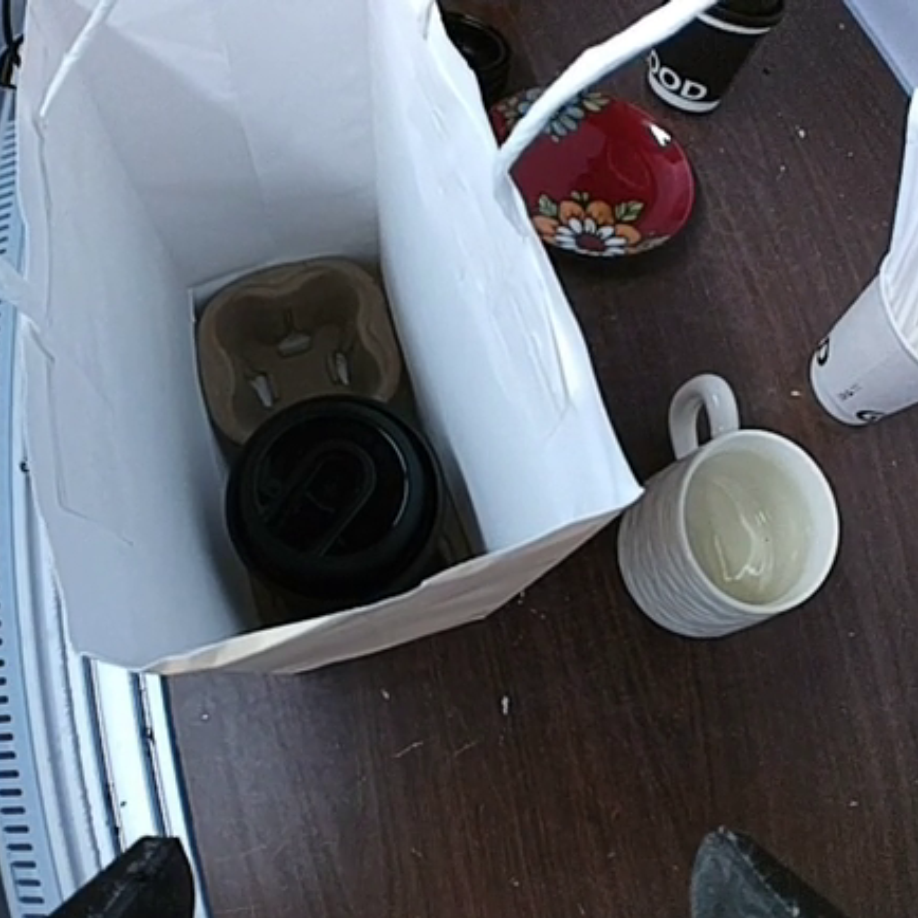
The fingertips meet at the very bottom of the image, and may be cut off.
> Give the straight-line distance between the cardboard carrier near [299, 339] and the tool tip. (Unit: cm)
~36.7 centimetres
